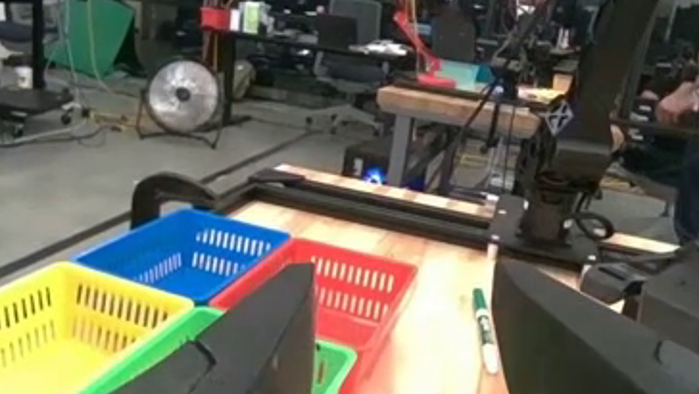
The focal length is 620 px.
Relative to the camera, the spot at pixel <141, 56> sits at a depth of 4.87 meters.
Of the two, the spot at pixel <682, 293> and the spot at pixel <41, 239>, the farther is the spot at pixel <41, 239>.
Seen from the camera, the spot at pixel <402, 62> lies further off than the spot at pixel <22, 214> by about 0.60 meters.
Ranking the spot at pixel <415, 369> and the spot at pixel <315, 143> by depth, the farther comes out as the spot at pixel <315, 143>.
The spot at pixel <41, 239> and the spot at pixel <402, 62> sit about 2.00 meters from each other.
